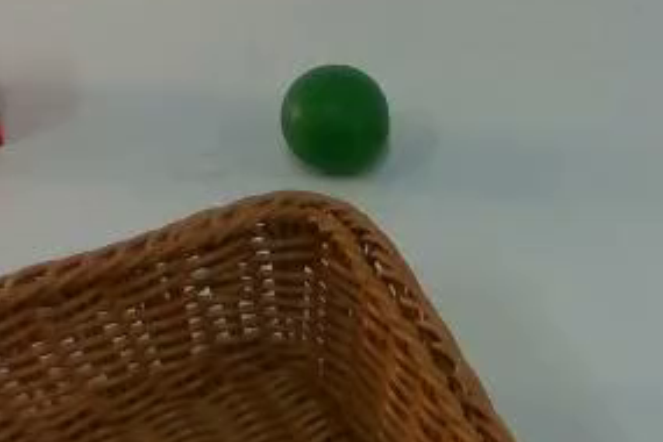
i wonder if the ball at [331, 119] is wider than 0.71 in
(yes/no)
Yes
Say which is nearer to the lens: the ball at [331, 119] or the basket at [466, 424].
The basket
